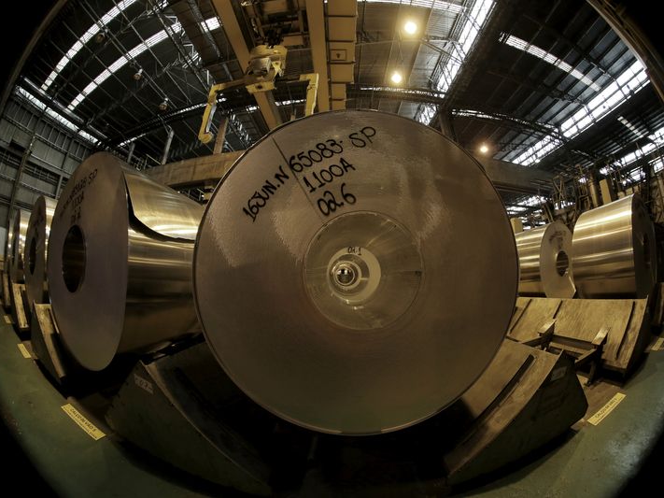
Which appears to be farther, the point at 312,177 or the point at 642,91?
the point at 642,91

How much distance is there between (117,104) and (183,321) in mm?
1977

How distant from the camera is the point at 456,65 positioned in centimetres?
266

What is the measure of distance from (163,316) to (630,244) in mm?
3926

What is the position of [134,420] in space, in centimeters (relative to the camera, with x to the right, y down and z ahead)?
(-80, 70, 98)

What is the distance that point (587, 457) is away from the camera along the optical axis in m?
0.88

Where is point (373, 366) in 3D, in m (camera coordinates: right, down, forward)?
(0.14, 0.40, 0.79)

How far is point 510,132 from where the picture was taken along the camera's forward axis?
2131mm

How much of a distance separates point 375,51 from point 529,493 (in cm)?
603

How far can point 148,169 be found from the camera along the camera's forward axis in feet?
11.8

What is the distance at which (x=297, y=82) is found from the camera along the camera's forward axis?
3.73 metres

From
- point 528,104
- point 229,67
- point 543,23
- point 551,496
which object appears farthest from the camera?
point 229,67

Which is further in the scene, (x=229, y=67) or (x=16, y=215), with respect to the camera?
(x=229, y=67)

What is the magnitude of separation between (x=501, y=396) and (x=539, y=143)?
1867mm

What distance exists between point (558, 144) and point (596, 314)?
1.50 metres

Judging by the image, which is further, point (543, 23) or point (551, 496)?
point (543, 23)

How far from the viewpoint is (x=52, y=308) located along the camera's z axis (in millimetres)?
1412

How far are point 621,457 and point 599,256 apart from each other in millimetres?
2490

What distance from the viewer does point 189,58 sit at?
4.02 m

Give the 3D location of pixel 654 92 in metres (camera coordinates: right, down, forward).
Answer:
(1.19, -0.58, 0.85)

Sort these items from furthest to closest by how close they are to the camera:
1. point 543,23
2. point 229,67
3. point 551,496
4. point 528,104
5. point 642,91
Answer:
1. point 229,67
2. point 528,104
3. point 543,23
4. point 642,91
5. point 551,496

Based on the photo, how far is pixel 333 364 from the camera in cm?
80

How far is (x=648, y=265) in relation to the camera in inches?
95.9
